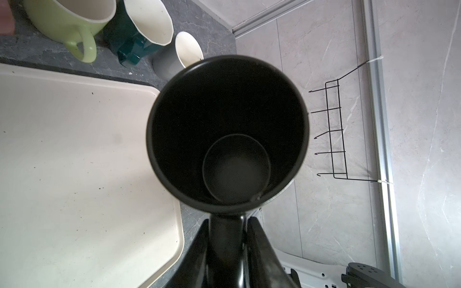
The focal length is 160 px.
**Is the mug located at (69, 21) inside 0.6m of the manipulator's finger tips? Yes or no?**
yes

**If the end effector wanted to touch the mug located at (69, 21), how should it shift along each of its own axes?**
left: 0.197m, up: 0.118m, forward: 0.174m

